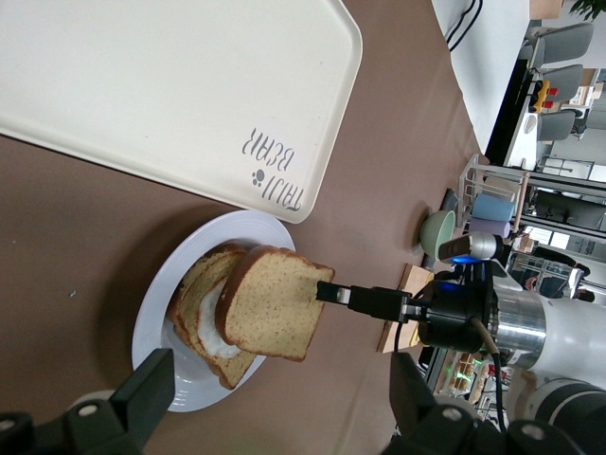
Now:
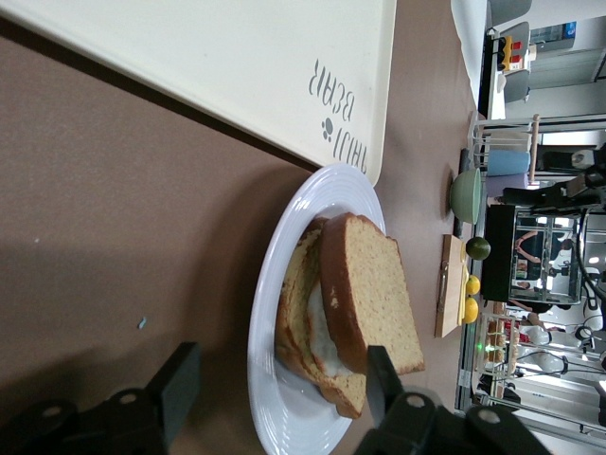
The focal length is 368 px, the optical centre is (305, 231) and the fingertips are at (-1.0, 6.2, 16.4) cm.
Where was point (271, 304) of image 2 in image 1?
[163, 297]
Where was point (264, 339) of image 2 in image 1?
[152, 318]
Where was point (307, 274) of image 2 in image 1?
[203, 282]
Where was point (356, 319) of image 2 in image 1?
[226, 315]
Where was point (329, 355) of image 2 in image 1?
[211, 340]
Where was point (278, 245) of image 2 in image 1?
[172, 263]
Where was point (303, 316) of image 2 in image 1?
[195, 309]
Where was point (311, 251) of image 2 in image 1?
[210, 267]
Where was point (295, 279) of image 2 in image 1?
[192, 284]
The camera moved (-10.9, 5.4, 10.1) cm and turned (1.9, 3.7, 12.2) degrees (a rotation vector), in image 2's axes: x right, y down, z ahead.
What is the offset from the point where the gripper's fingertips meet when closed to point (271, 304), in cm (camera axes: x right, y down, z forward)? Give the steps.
Same point in image 1: (163, 297)
Lens distortion: small
With the camera's turn undone = (163, 297) rotated by (-1.9, -3.7, -12.2) degrees = (153, 344)
Shift in x = 153 - 271 = -118 px
Pixels from centre = 153 - 305 = -152 px
Depth = (focal length × move right - pixels from centre × move ahead) / shift = (368 × (-10.9) - (-152) × 10.1) / (-118) = (-4011.2 - (-1535.2)) / (-118) = -2476 / (-118) = 21.0 cm
Right of the camera = (x - centre x) × depth / focal length = (271 - 305) × 21.0 / 368 = -1.9 cm
Down from the camera = (y - centre y) × depth / focal length = (304 - 231) × 21.0 / 368 = 4.2 cm
Offset = (right, down, depth) - fingertips = (-1.9, 4.2, 21.0) - (-1.0, 6.2, 16.4) = (-0.9, -2.0, 4.6) cm
Is that point where the fingertips would close? no
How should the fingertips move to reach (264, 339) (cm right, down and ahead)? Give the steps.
Same point in image 1: (152, 318)
Lens distortion: small
With the camera's turn undone = (152, 318) rotated by (-1.9, -3.7, -12.2) degrees = (146, 368)
Shift in x = 146 - 264 = -118 px
Pixels from centre = 146 - 305 = -159 px
Depth = (focal length × move right - pixels from centre × move ahead) / shift = (368 × (-10.9) - (-159) × 10.1) / (-118) = (-4011.2 - (-1605.9)) / (-118) = -2405.3 / (-118) = 20.4 cm
Right of the camera = (x - centre x) × depth / focal length = (264 - 305) × 20.4 / 368 = -2.3 cm
Down from the camera = (y - centre y) × depth / focal length = (339 - 231) × 20.4 / 368 = 6.0 cm
Offset = (right, down, depth) - fingertips = (-2.3, 6.0, 20.4) - (-1.0, 6.2, 16.4) = (-1.3, -0.2, 4.0) cm
Is that point where the fingertips would close? no
